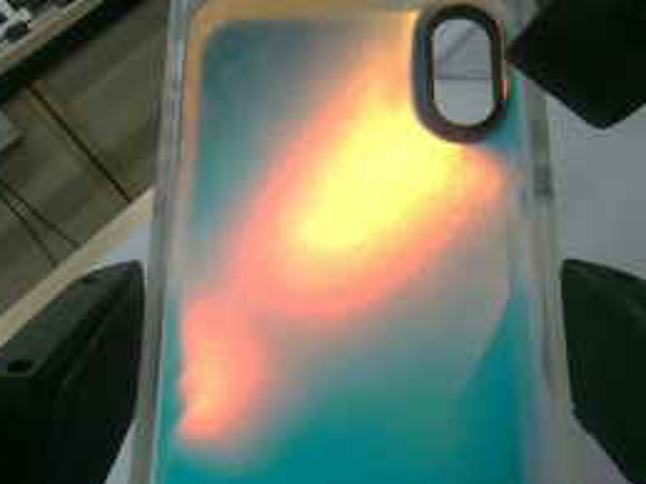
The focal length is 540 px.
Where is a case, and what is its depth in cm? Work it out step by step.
Location: (347, 270)
Opposite edges: (150, 259), (554, 259)
Span in the image = 554 - 150 = 404 px
Real span ~ 6.8 cm
Depth = focal length * real span / span in the image = 540 * 6.8 / 404 = 9.1 cm
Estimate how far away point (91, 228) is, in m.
1.441
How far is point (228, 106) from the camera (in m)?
0.100
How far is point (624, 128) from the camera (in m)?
0.227
